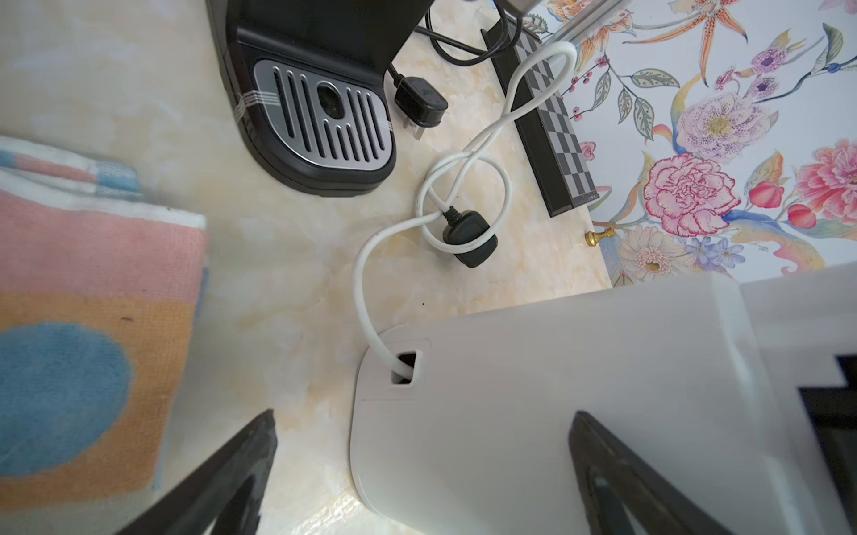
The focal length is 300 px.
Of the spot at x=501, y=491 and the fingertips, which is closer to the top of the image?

the fingertips

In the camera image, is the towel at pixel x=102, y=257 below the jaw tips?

no

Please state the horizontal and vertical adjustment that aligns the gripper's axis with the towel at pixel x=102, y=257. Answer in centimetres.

left by 11.9cm; up by 3.9cm

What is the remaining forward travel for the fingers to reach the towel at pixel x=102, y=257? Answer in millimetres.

38mm

